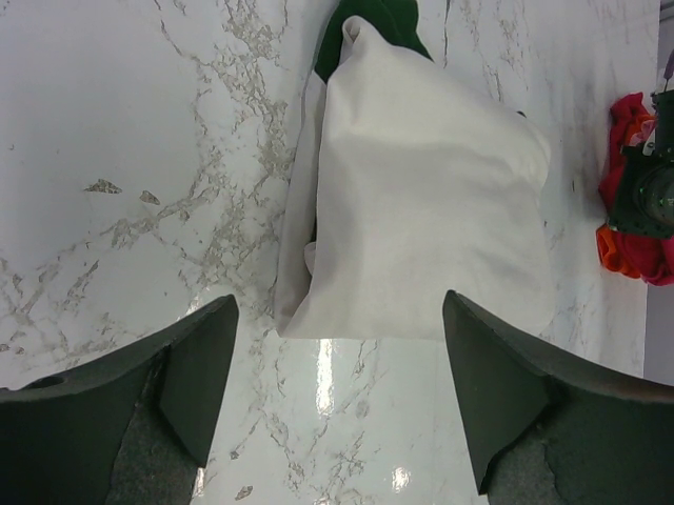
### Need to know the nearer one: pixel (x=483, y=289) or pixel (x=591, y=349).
Pixel (x=483, y=289).

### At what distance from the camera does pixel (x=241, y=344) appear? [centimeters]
23.3cm.

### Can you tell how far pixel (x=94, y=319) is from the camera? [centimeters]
18.8cm.

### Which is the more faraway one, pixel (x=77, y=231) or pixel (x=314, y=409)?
Pixel (x=314, y=409).

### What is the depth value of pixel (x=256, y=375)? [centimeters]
24.0cm.

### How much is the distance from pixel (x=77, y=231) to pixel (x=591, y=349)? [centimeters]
57.3cm.

